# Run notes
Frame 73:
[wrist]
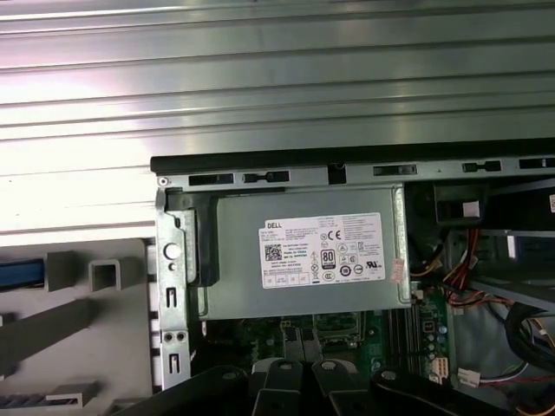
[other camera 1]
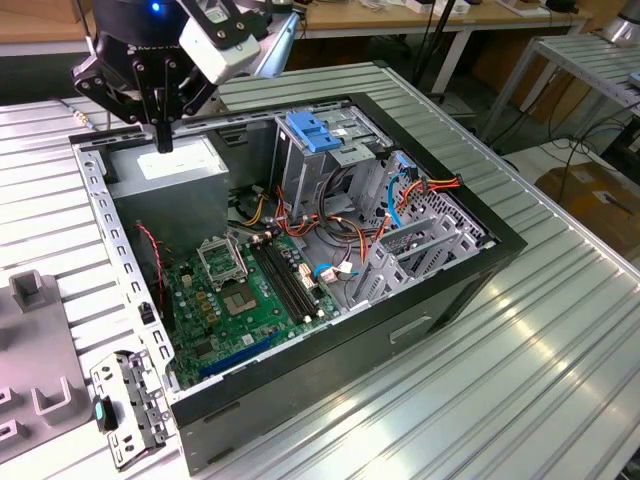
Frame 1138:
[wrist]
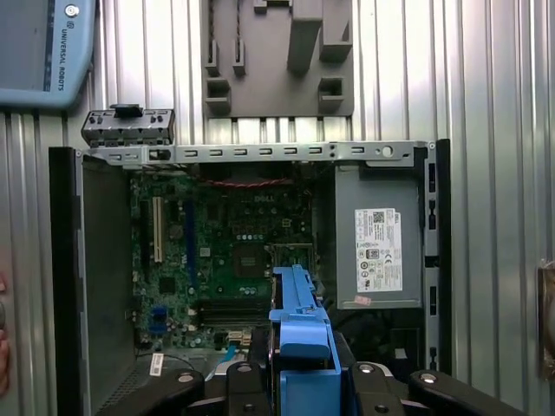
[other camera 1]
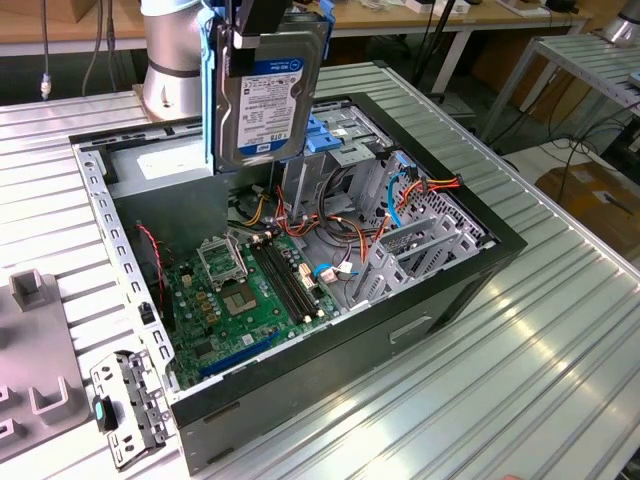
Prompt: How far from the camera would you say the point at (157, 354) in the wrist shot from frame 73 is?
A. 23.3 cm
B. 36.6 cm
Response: B

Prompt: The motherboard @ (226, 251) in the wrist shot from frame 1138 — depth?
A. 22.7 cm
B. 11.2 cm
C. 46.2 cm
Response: C

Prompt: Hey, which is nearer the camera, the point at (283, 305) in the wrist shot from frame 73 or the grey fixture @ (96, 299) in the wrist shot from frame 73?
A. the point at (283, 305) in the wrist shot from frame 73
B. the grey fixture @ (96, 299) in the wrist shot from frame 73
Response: A

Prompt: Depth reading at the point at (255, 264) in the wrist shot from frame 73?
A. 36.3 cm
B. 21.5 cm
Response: B

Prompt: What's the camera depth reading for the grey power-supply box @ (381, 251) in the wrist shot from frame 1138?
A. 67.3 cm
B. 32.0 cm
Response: B

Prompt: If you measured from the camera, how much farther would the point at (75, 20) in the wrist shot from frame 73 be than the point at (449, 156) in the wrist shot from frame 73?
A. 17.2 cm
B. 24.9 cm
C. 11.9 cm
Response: A

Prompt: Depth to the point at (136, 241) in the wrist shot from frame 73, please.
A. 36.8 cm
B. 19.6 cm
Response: A

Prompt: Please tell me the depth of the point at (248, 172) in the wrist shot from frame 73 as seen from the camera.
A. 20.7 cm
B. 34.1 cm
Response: A

